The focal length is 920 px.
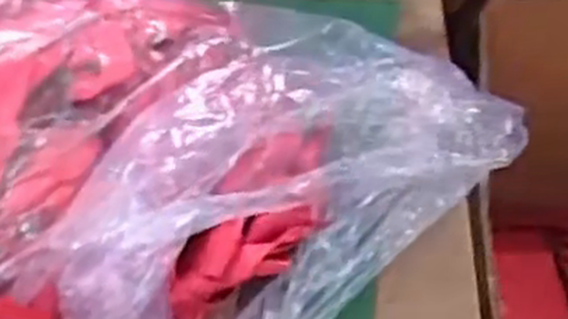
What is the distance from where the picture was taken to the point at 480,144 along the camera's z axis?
53.3 centimetres

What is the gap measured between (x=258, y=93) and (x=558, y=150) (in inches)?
20.83

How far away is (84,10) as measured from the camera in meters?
0.597

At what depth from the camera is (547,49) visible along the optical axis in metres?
0.882

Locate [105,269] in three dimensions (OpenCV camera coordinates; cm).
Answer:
(-8.5, 5.3, 44.0)

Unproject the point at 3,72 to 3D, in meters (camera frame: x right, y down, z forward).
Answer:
(-0.163, -0.050, 0.543)

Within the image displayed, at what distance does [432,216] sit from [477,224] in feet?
0.169

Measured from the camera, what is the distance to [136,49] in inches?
22.87

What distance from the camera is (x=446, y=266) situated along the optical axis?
0.576 meters

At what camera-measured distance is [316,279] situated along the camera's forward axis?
55.6 centimetres

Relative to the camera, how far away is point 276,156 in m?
0.565

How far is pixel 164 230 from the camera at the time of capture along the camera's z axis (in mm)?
432

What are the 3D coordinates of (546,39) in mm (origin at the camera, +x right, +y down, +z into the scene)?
(245, -111, 874)

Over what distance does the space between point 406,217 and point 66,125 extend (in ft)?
0.705

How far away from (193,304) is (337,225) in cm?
10.4

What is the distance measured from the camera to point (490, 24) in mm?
850
